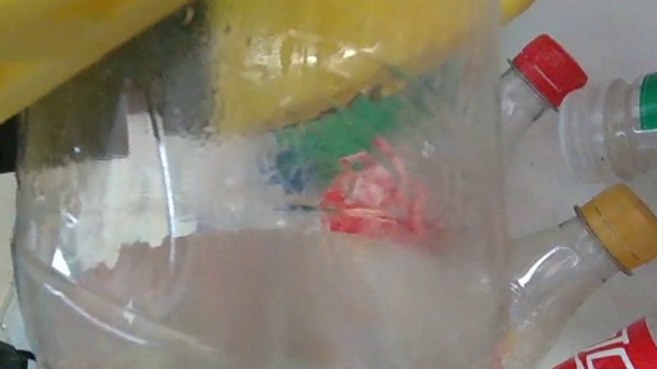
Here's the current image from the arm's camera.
How much distance separates the camera from the yellow cap at x=620, y=221? I need it in inches.
About 8.0 in from the camera.

What's the end-to-end length of the yellow cap at x=620, y=221? I need it in inches.
1.1 in end to end.

